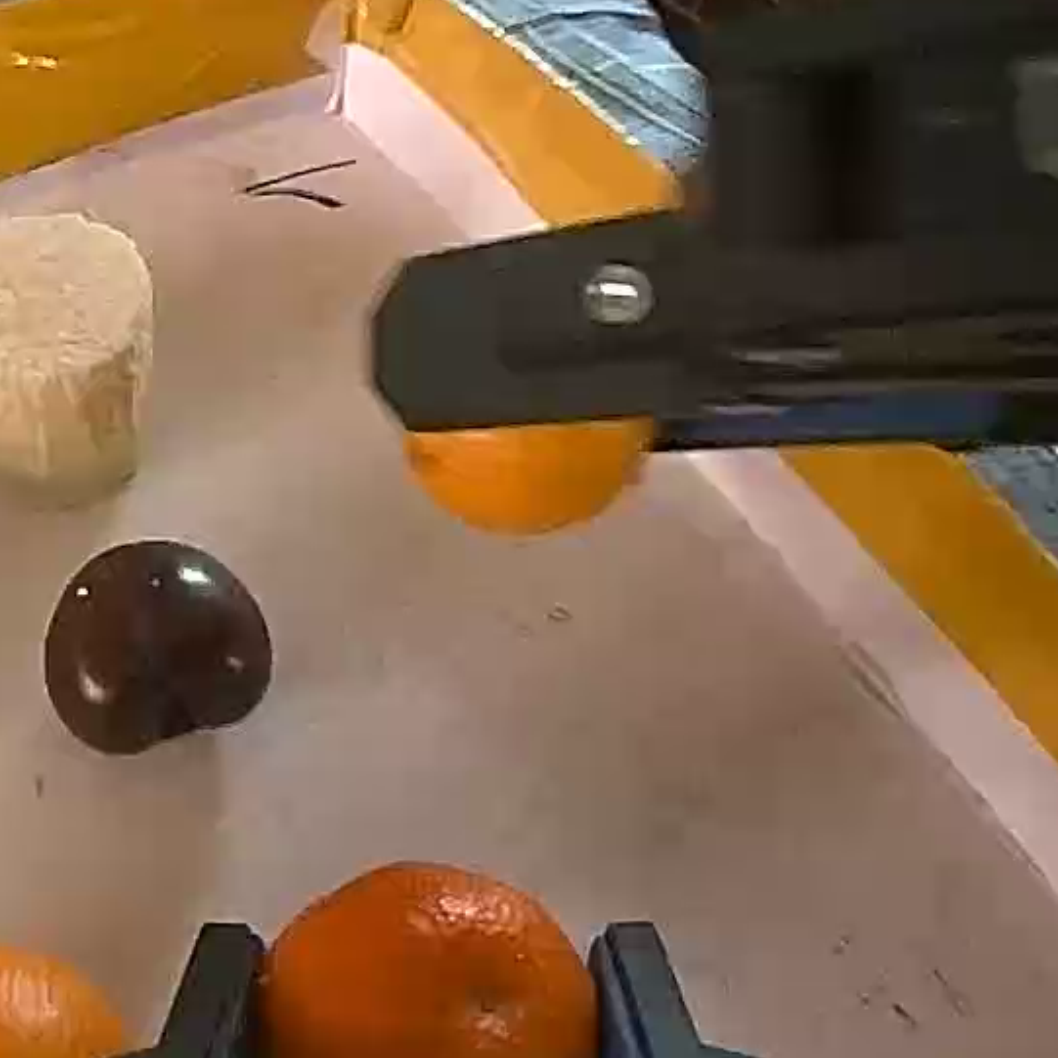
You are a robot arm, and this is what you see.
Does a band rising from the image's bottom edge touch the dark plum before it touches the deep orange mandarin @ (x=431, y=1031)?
No
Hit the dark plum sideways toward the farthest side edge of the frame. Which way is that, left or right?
Right
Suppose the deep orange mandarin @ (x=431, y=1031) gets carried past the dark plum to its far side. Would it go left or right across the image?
Left
